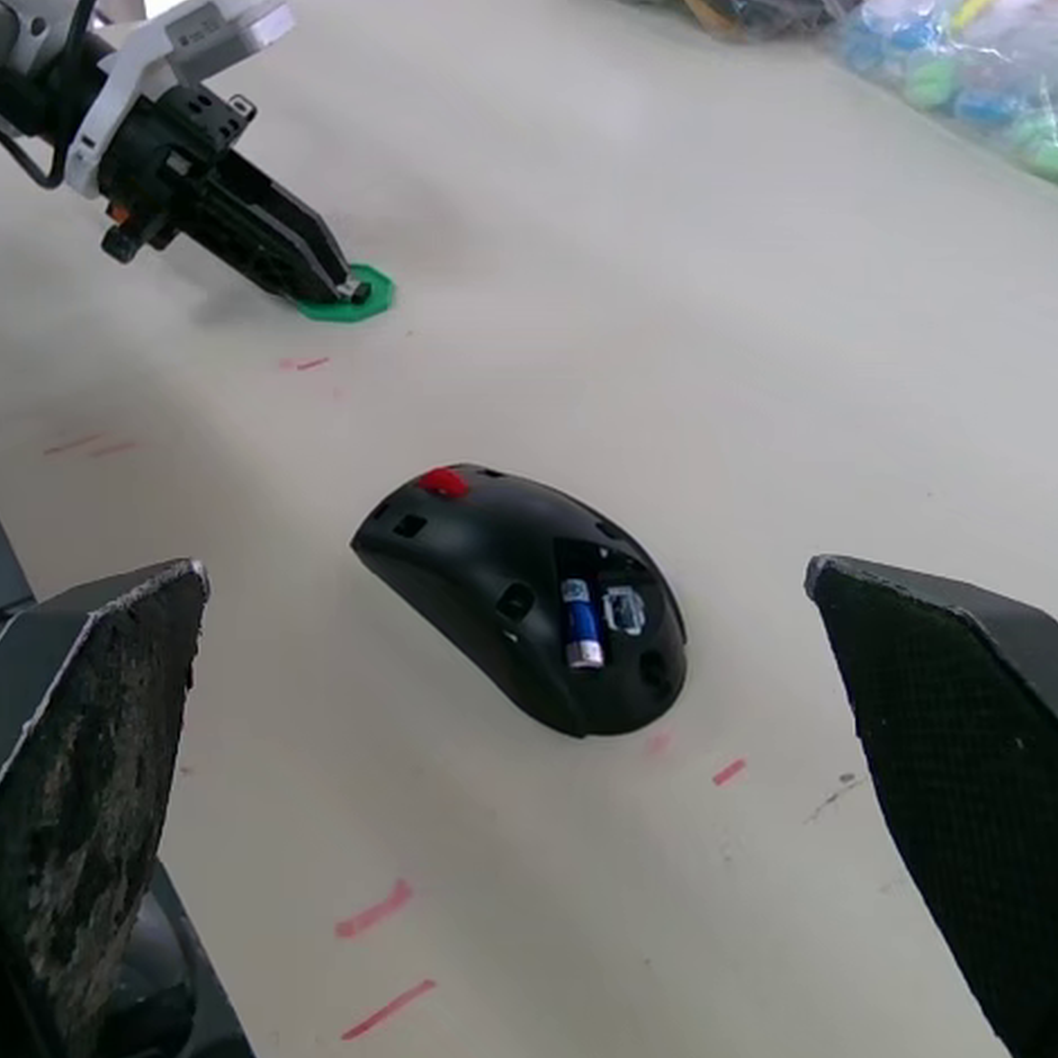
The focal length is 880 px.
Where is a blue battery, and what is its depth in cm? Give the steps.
Position in the image: (586, 651)
Edge pixels: (572, 578), (586, 667)
Apparent span = sqrt((586 - 572)^2 + (667 - 578)^2) = 90 px
Actual span: about 2.4 cm
Distance = focal length * actual span / apparent span = 880 * 2.4 / 90 = 23.5 cm
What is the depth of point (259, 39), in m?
0.329
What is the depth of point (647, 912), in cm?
21.0
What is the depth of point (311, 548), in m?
0.292
